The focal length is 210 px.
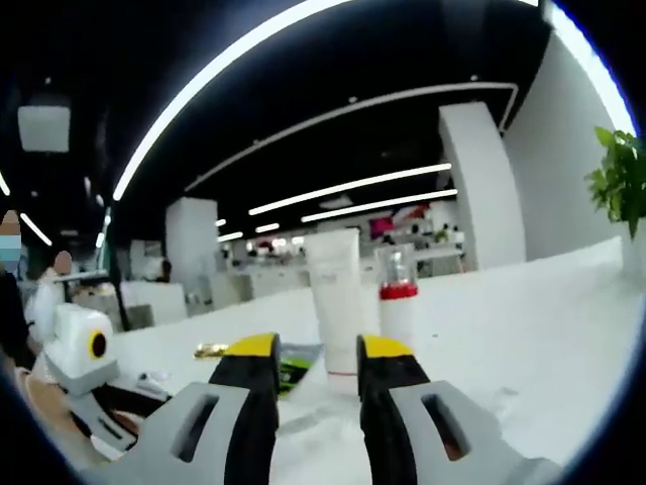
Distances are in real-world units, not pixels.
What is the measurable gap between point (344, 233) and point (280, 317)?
18.24 inches

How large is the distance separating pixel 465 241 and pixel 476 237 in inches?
13.44

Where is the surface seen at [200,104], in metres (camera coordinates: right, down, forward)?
(-1.503, -1.721, 1.969)

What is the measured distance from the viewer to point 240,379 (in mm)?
72

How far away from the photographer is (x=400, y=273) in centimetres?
18.2

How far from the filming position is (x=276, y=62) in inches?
63.61

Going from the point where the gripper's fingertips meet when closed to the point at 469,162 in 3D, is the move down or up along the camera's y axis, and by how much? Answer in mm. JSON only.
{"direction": "up", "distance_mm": 952}

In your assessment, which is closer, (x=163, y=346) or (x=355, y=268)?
(x=355, y=268)

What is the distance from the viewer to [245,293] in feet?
10.322

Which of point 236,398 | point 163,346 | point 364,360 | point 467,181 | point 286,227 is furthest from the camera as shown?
point 286,227

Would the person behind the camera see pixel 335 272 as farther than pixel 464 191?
No

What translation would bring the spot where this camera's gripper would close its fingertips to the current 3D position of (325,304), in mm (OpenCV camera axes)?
(-6, 8, 82)

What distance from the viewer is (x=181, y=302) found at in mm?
1778

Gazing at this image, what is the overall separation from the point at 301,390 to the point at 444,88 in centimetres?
286.0

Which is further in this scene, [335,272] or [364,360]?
[335,272]

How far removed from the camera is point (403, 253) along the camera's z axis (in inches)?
7.27

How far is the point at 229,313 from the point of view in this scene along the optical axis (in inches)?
26.68

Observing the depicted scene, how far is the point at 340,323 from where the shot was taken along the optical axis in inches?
7.90

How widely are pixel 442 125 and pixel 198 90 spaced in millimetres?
2842

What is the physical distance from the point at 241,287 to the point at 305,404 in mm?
3255

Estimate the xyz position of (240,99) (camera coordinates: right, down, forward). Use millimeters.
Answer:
(-980, -1754, 2088)

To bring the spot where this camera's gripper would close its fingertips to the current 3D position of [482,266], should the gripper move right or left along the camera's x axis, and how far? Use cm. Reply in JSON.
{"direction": "right", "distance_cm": 168.0}

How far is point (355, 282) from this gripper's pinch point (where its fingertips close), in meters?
0.084

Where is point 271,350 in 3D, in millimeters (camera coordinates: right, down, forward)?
(-25, 55, 97)

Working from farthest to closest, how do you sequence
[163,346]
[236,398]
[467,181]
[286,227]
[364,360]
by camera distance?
[286,227]
[467,181]
[163,346]
[364,360]
[236,398]

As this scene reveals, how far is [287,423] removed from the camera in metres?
0.162

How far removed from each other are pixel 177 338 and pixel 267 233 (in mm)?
4545
